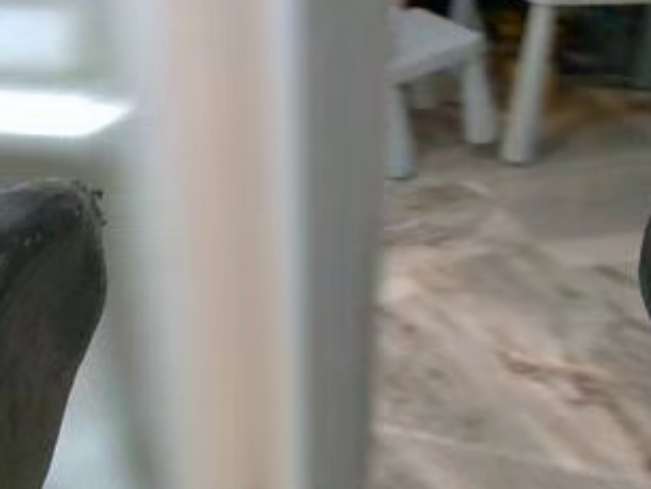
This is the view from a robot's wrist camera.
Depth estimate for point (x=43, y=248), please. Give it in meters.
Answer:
0.080 m or so.
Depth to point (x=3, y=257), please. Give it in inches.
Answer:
Somewhere near 2.9 in.
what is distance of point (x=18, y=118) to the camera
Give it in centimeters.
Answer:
Maybe 22.0 cm.
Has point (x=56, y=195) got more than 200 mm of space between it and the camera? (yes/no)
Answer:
No
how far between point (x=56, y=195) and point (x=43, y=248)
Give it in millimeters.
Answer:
About 10 mm.
